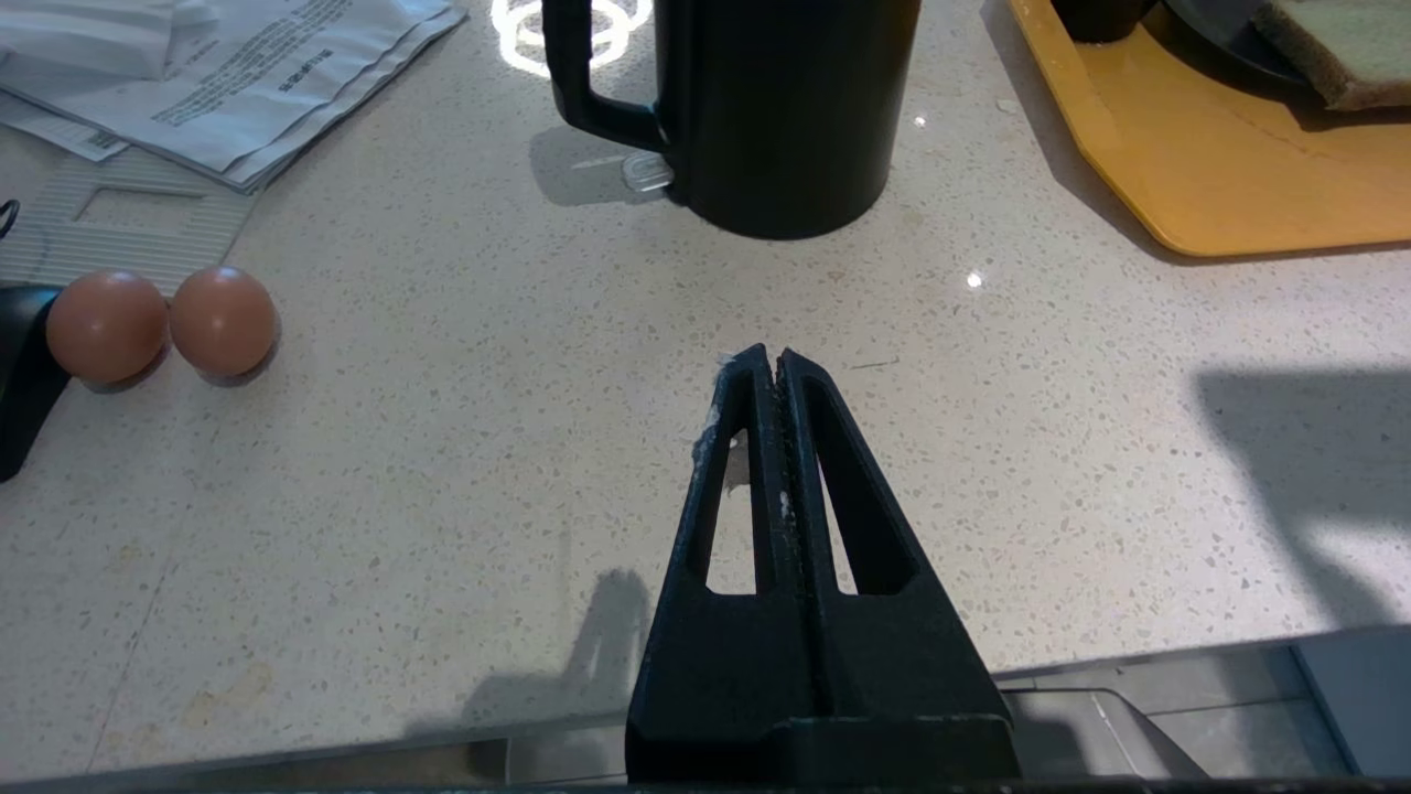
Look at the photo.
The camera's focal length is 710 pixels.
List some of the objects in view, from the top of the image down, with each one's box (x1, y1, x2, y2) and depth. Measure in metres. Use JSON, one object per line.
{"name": "black mug", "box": [542, 0, 920, 239], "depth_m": 0.339}
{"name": "yellow tray", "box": [1009, 0, 1411, 257], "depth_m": 0.430}
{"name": "white printed paper", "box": [0, 0, 450, 172], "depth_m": 0.463}
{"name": "black plastic part", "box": [542, 0, 667, 152], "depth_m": 0.348}
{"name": "white printed paper", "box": [220, 8, 465, 186], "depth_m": 0.415}
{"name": "white printed paper", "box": [0, 93, 128, 162], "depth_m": 0.432}
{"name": "white ribbed plastic panel", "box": [0, 148, 258, 297], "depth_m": 0.401}
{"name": "brown egg", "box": [170, 267, 278, 377], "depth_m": 0.338}
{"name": "brown egg", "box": [45, 270, 168, 385], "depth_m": 0.336}

